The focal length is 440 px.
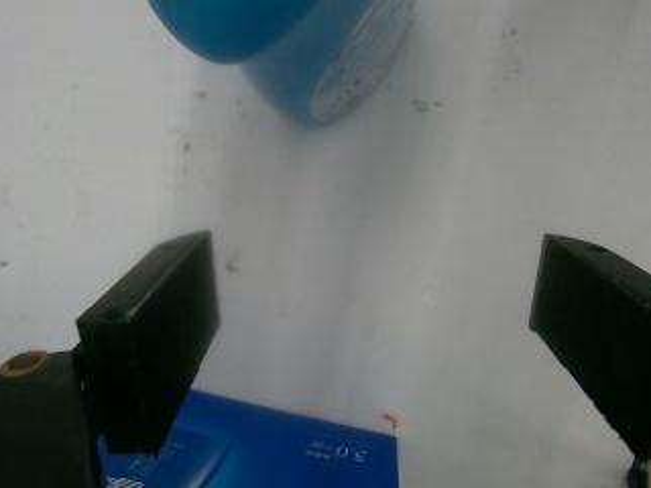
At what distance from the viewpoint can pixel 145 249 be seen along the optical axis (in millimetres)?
272

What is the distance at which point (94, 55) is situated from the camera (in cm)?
25.9

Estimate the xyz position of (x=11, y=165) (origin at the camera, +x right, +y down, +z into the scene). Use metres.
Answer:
(-0.196, -0.049, 0.275)

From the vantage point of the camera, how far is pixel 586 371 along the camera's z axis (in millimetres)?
83

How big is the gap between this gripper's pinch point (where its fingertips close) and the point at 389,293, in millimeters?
149

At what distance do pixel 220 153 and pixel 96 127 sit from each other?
0.079 meters

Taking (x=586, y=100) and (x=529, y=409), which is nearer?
(x=586, y=100)

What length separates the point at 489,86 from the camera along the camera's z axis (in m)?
0.236

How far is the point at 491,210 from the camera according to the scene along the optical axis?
0.802 feet

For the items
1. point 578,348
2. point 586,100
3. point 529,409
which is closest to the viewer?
point 578,348

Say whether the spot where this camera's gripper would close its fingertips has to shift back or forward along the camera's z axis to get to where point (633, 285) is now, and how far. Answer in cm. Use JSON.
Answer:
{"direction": "back", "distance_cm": 4.0}

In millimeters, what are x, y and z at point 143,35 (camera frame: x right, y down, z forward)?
(-105, -121, 254)

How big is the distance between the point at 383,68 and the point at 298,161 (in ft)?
0.225

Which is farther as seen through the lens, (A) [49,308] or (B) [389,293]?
(A) [49,308]

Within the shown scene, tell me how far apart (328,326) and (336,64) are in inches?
6.17

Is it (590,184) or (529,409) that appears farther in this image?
(529,409)

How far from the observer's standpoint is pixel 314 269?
261 mm

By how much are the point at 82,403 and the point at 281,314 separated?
208mm

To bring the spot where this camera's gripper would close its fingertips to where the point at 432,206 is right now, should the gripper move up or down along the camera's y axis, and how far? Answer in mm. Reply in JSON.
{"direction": "up", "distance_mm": 28}

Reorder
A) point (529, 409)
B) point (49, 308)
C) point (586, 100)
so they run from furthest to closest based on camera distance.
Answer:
point (49, 308)
point (529, 409)
point (586, 100)

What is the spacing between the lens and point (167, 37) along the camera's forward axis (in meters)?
0.252

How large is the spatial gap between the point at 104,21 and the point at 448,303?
0.259m

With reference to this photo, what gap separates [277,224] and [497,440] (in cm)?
18.4

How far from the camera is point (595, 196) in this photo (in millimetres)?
237

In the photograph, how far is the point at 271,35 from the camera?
0.340 ft

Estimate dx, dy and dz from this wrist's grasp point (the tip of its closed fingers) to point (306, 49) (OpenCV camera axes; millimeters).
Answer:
(-17, -64, 17)

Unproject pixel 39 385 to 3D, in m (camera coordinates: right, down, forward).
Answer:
(-0.040, 0.020, 0.062)
